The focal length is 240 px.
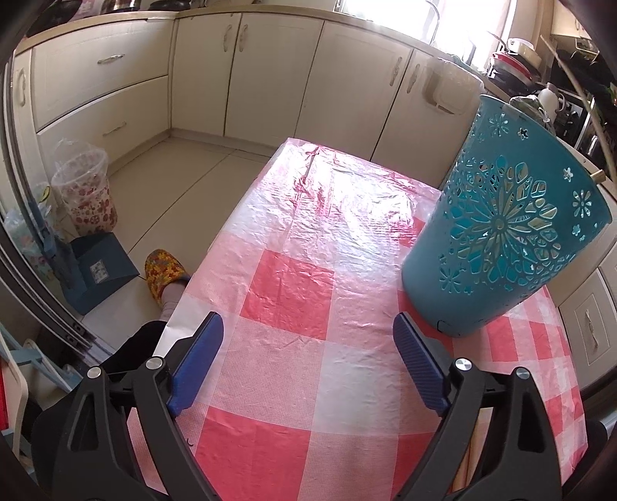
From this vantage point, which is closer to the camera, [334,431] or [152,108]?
[334,431]

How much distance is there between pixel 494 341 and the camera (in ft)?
0.536

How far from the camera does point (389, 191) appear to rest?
0.283m

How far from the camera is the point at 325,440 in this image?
0.095m

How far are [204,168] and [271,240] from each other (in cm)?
97.9

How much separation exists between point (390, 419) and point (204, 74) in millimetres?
1296

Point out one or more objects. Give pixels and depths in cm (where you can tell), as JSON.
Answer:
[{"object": "blue dustpan", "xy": [96, 274]}, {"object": "teal cut-out basket", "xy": [505, 235], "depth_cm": 9.4}, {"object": "patterned bin", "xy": [85, 193]}, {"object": "red-and-white checked tablecloth", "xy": [293, 285], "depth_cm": 15.7}]

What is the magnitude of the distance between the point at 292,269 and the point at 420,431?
0.144 m

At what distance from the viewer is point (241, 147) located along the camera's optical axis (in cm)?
110.2

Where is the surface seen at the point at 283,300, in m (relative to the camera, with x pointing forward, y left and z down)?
(0.148, 0.015, 0.032)

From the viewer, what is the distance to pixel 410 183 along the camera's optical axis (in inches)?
12.61

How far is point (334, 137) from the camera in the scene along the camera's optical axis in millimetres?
971

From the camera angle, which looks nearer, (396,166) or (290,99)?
(290,99)

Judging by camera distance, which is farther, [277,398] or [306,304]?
[306,304]

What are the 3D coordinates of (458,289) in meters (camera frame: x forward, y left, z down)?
(0.133, -0.101, 0.026)

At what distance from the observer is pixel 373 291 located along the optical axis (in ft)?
0.564

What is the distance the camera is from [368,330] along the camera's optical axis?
14.8 cm

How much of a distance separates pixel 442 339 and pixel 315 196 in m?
0.175
